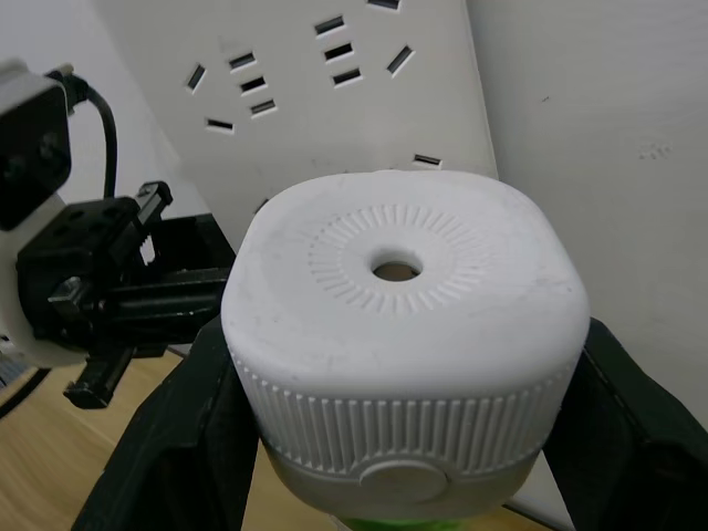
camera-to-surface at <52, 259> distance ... 133 mm.
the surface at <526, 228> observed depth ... 77 mm.
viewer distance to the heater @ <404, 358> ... 58 mm.
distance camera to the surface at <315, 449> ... 65 mm.
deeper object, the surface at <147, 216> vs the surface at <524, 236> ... The surface at <147, 216>.
